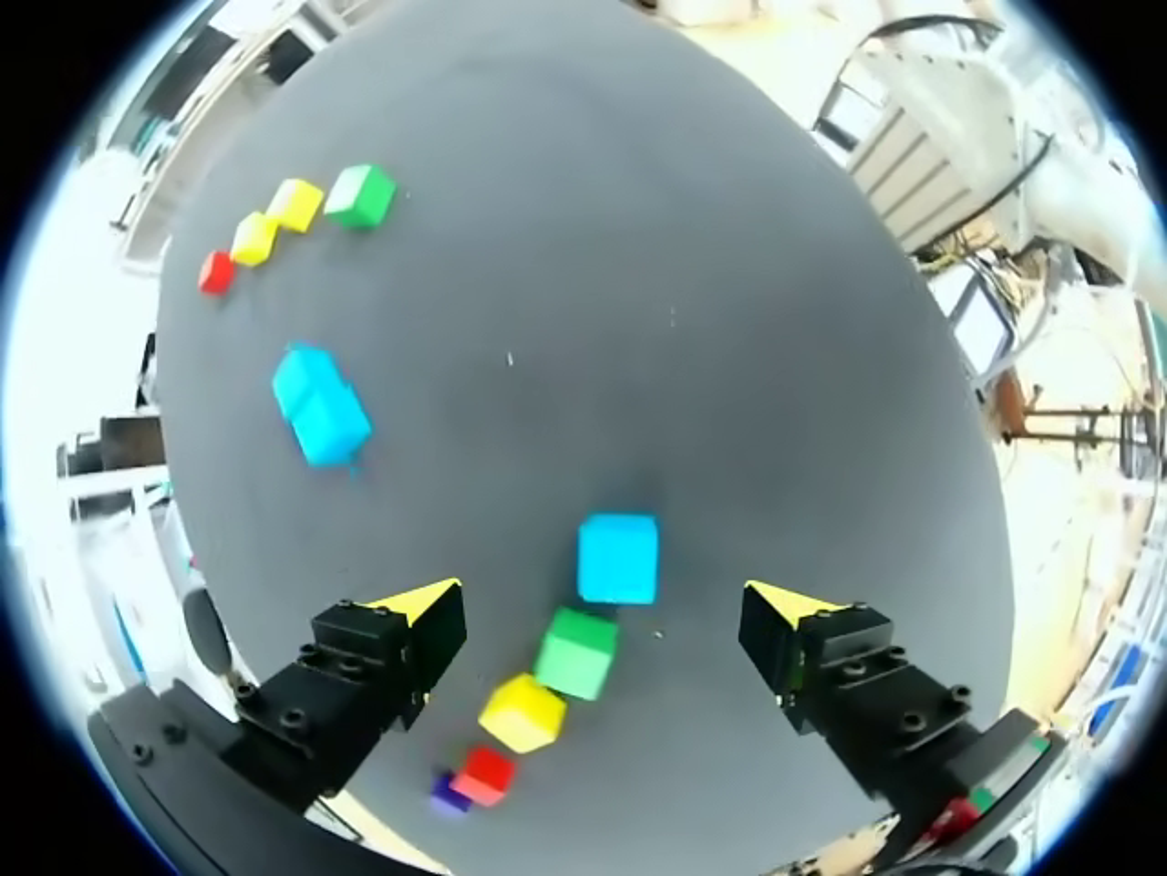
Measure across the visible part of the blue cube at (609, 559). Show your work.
Real span: about 3.2 cm
Edge pixels: (577, 559), (659, 559)
Span in pixels = 659 - 577 = 82 px
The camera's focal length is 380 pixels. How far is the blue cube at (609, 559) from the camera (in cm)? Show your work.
Distance = focal length * real span / span in pixels = 380 * 3.2 / 82 = 14.8 cm
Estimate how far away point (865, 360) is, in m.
0.154
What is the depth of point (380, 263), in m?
0.181
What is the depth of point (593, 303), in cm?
16.8
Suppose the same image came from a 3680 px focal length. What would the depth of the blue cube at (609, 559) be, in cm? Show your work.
Distance = focal length * real span / span in pixels = 3680 * 3.2 / 82 = 143.6 cm
